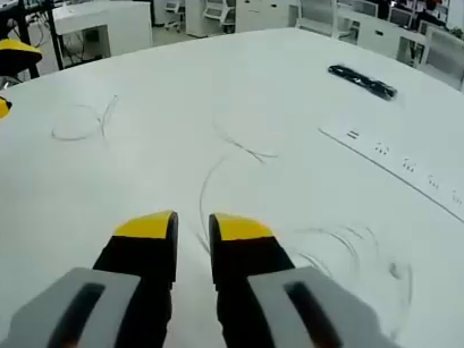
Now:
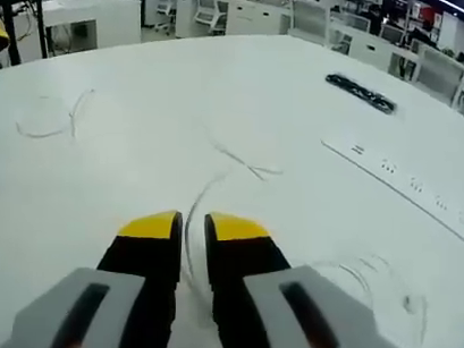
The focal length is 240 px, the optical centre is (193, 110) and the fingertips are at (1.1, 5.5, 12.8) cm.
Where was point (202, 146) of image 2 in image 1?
[210, 140]
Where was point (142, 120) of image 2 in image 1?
[160, 121]
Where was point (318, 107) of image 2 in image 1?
[319, 97]
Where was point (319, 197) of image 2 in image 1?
[312, 177]
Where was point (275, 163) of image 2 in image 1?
[273, 148]
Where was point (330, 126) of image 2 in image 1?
[329, 115]
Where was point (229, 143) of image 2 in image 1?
[234, 135]
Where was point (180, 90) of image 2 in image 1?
[192, 91]
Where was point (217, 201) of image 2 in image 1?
[220, 188]
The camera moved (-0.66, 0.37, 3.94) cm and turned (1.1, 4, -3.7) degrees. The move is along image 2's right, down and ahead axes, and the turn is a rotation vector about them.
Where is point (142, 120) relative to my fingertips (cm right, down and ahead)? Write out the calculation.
In image 1: (160, 121)
Lens distortion: small
Without the rotation = (160, 121) rotated by (-1.1, -4, 3.7) degrees = (142, 123)
Parallax in y = 123 - 120 = 3 px, too small to triangulate
Depth by eye ≈ 24.0 cm
Right of the camera = (x - centre x) × depth / focal length = (142 - 193) × 24.0 / 240 = -5.1 cm
Down from the camera = (y - centre y) × depth / focal length = (120 - 110) × 24.0 / 240 = 1.0 cm
Offset = (right, down, depth) - fingertips = (-5.1, 1.0, 24.0) - (1.1, 5.5, 12.8) = (-6.2, -4.5, 11.2) cm
Between the fingers? no
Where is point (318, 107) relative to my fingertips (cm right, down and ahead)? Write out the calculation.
In image 1: (319, 97)
Lens distortion: significant, but it mostly cancels in the depth
Without the rotation = (319, 97) rotated by (-1.1, -4, 3.7) degrees = (299, 109)
Parallax in x = 299 - 318 = -19 px
Pixels from centre = 299 - 193 = 106 px
Depth = (focal length × move right - pixels from centre × move ahead) / parallax = (240 × (-0.66) - 106 × 3.94) / (-19) = (-158.4 - 417.64) / (-19) = -576.04 / (-19) = 30.3 cm
Right of the camera ≈ 17.5 cm
Down from the camera ≈ -0.5 cm
Offset = (right, down, depth) - fingertips = (17.5, -0.5, 30.3) - (1.1, 5.5, 12.8) = (16.4, -6.0, 17.5) cm
Between the fingers? no
